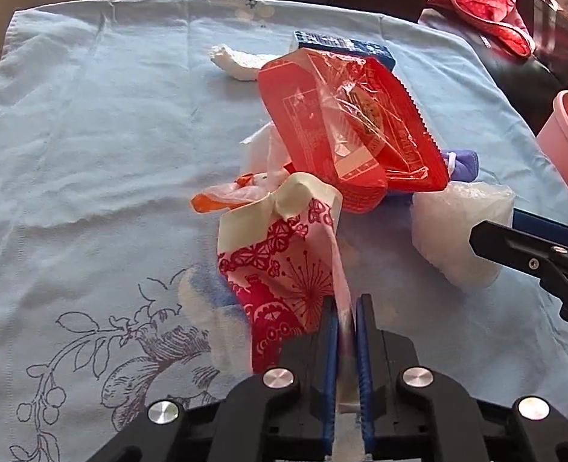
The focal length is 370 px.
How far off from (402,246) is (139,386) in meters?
0.163

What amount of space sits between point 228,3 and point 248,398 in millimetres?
358

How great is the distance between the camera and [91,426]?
13.0 cm

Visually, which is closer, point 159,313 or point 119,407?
point 119,407

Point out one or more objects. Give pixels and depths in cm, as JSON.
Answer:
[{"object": "light blue cloth-covered tabletop", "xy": [67, 166], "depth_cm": 20.1}, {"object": "crumpled pink-and-cream patterned paper wrapper", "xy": [285, 269], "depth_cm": 13.5}, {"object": "red crinkly plastic bag", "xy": [345, 130], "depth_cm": 16.6}]

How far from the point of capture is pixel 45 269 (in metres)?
0.164

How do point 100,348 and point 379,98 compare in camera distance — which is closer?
point 100,348

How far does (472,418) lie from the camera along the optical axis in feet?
0.189

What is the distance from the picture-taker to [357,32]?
35.4 centimetres

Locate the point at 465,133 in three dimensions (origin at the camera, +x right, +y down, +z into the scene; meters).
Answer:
(0.161, -0.088, 0.297)

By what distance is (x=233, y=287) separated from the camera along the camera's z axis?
155mm

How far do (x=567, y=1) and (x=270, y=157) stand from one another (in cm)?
204.6

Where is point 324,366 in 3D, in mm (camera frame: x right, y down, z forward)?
(9, 32, 83)

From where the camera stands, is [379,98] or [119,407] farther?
[379,98]

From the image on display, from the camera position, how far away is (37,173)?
0.635 feet

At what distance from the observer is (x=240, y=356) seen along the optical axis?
162 mm

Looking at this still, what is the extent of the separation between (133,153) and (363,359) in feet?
0.623

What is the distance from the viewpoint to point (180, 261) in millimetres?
184
